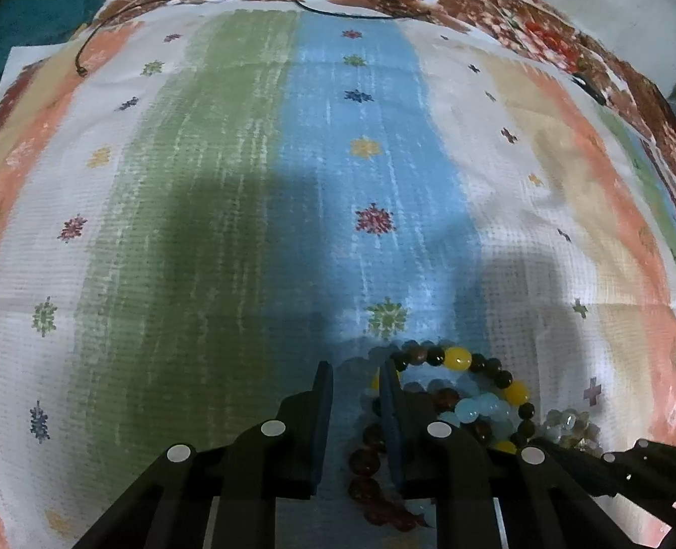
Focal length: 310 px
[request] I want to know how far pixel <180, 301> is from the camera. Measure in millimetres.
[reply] 134 millimetres.
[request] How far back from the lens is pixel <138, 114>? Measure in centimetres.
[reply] 17.8 centimetres.
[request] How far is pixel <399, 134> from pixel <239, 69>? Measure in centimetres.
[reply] 14.7 centimetres.
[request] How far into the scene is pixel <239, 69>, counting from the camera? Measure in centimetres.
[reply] 21.0 centimetres.
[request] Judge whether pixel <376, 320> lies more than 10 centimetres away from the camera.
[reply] Yes.
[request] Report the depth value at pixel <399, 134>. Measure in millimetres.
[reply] 199 millimetres.
